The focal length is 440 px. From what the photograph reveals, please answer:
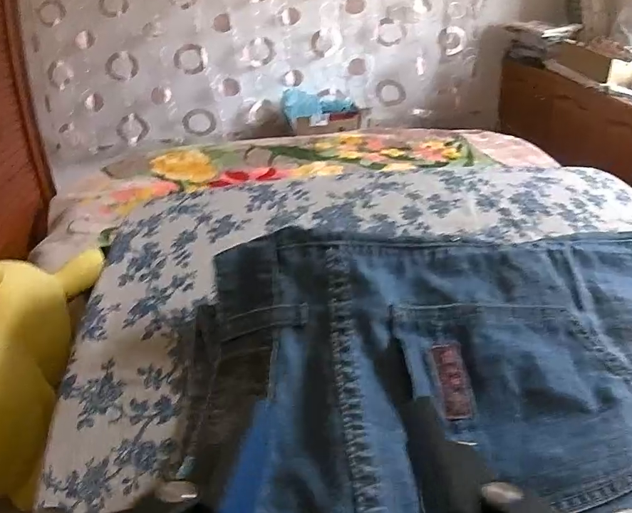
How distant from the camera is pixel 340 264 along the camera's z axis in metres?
0.281

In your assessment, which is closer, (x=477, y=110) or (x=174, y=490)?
(x=174, y=490)

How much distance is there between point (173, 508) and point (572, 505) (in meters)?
0.177

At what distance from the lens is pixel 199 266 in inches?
14.61

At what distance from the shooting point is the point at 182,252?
1.285ft

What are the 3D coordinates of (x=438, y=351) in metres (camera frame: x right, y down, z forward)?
(0.069, 0.053, 0.239)

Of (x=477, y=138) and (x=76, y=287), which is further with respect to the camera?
(x=477, y=138)

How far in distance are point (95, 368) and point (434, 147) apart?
4.266 ft

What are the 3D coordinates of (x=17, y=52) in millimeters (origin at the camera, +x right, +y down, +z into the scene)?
(-772, -549, 859)

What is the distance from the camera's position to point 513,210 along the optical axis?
0.447 meters

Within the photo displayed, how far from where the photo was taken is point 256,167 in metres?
1.225

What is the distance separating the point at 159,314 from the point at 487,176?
1.364 feet

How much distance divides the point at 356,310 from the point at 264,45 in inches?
74.27

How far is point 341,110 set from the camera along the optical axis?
77.20 inches

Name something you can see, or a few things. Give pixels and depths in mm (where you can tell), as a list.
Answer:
- tissue box (322,110): 1945 mm
- blue denim pants (493,366): 229 mm
- blue-flowered quilt (222,238)

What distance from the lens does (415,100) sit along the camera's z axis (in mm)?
2057

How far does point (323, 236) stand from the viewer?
0.290 metres

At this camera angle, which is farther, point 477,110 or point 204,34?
point 477,110
